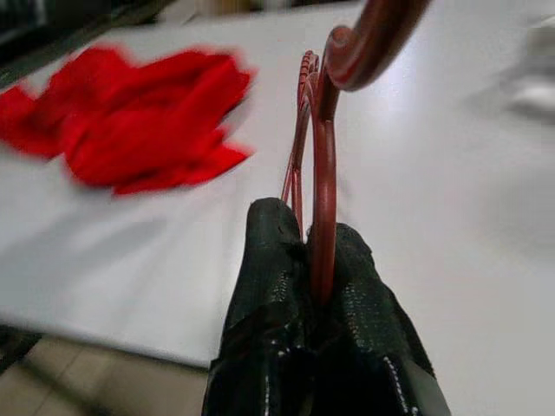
Operator: Estimate how far from the lens pixel [284, 229] is. Answer in inches. Number only.
Robot: 3
Operator: Determine whether pixel [41, 396] is located at a distance greater than 18 in from the camera.
Robot: yes
Operator: Which one's nearer, pixel [481, 81] or pixel [107, 325]?
Robot: pixel [107, 325]
Operator: How far is pixel [107, 325] from pixel [481, 81]? Answer in inches. Number only.
Robot: 15
Operator: Estimate the distance between the camera and pixel [540, 55]. Answer in inches. Number only.
Robot: 11
Operator: How far away does pixel [361, 269] sit from the point where this was shot? Answer in inches. Number only.
Robot: 3
